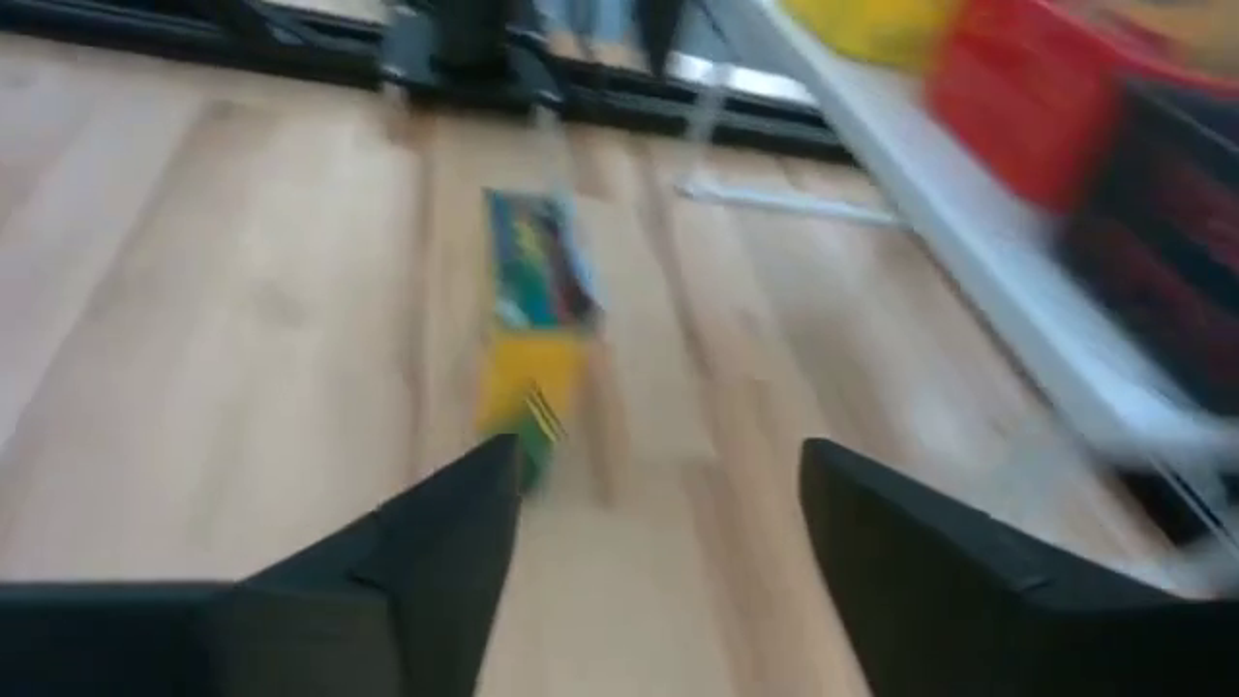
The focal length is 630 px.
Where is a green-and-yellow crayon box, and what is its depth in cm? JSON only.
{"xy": [544, 318], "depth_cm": 18.5}
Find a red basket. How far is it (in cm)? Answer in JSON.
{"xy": [1027, 90], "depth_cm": 23.2}
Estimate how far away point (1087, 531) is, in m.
0.32
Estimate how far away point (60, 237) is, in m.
0.28
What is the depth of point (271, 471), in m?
0.23
